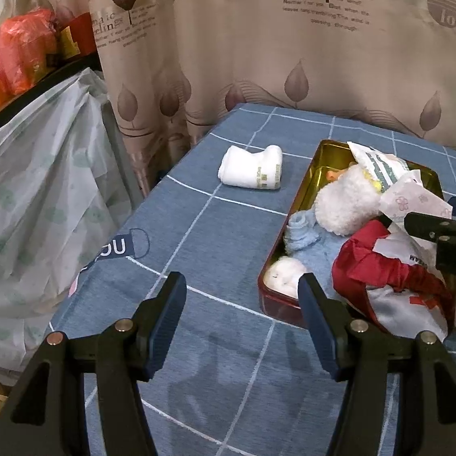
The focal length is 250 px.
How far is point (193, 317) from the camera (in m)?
0.211
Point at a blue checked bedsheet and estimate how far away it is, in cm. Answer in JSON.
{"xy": [242, 384], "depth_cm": 16.6}
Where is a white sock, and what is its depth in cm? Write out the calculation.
Location: (244, 169)
Opposite edges: (221, 163), (281, 167)
Size in pixels = √((281 − 221)² + (167 − 163)²) = 60 px
True size ≈ 8.0 cm
Depth = focal length × true size ÷ size in pixels = 250 × 8.0 ÷ 60 = 33.3 cm
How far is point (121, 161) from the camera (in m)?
0.660
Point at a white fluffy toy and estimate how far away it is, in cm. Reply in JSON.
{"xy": [347, 203], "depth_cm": 19.6}
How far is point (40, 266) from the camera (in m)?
0.489
